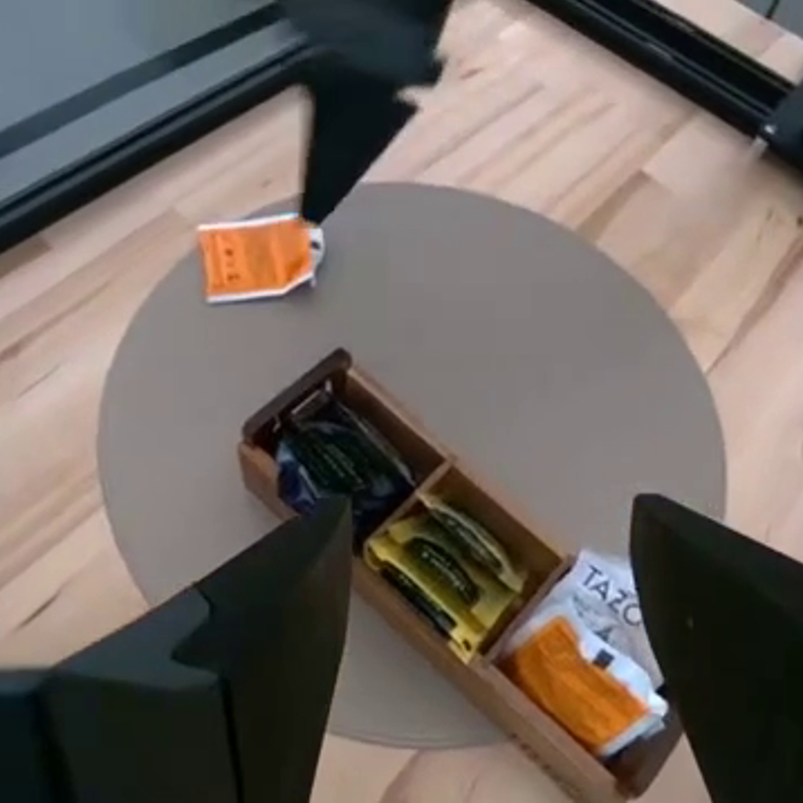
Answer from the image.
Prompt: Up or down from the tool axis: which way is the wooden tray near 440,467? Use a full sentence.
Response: In the gripper's frame, pointing straight at the wooden tray near 440,467 requires the gripper to move down.

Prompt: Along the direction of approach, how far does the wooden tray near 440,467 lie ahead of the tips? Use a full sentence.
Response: The forward distance from the fingertips along the gripper's pointing direction to the wooden tray near 440,467 is 24.2 cm.

